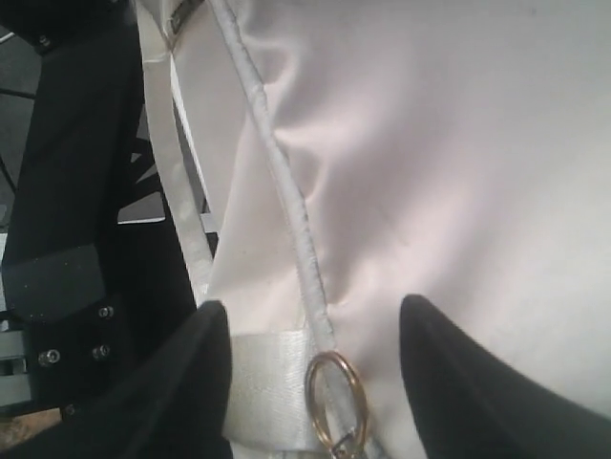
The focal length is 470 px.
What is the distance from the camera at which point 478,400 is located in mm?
72

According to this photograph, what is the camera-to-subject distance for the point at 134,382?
8.3cm

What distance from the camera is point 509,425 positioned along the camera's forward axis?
64 millimetres

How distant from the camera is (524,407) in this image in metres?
0.069

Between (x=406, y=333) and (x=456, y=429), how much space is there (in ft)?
0.104

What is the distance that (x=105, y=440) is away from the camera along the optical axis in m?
0.064

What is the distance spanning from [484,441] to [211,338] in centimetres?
5.8

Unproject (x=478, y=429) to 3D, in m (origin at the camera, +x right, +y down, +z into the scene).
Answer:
(0.025, 0.032, 0.069)

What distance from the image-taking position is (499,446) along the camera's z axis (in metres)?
0.062

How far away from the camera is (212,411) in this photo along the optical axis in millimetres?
103

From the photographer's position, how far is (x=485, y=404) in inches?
2.77

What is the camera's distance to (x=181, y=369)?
0.280ft

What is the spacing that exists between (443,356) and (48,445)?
6.4cm

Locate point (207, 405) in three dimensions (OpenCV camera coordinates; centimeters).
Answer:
(-2.0, 4.1, 9.9)

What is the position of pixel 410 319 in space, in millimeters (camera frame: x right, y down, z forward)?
(24, 25, 106)

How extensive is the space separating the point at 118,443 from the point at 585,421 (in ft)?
0.207

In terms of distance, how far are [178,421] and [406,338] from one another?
0.054 meters
